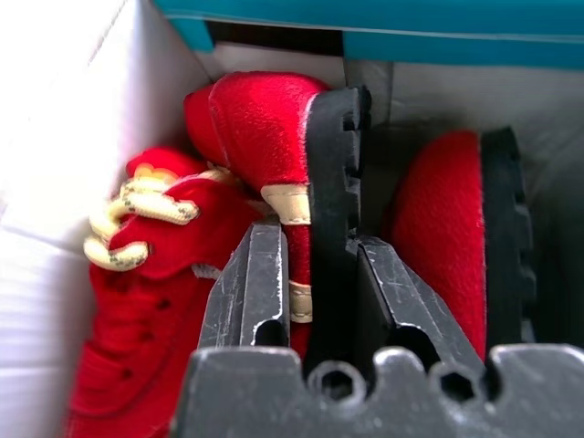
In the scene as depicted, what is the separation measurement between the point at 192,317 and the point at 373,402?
0.248 ft

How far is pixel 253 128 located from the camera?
9.5 centimetres

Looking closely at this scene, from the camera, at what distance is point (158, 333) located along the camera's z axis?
110mm

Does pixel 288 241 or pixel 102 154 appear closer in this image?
pixel 288 241

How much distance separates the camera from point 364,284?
0.248 ft

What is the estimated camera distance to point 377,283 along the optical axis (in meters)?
0.071

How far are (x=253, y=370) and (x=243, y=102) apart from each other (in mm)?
73

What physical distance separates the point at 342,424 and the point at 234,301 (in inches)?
1.07

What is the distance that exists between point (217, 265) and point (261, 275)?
0.043 meters

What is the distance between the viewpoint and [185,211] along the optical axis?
0.346ft

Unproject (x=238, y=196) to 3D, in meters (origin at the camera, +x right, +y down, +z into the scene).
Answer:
(-0.015, -0.007, 0.110)

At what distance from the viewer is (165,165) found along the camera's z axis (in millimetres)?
117

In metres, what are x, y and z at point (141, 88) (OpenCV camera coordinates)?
(-0.054, -0.048, 0.132)

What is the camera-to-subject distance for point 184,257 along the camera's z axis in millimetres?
108

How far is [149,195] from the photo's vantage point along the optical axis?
10.6 cm

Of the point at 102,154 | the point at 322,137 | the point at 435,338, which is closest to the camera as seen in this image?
the point at 435,338

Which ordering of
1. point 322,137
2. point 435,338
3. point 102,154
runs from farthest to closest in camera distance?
point 102,154 → point 322,137 → point 435,338

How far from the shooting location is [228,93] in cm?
10.4

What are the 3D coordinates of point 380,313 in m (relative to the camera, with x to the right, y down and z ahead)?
(0.017, 0.018, 0.066)

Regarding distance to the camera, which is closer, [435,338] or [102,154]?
[435,338]

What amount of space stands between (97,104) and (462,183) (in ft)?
0.388

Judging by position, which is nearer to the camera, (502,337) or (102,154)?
(502,337)
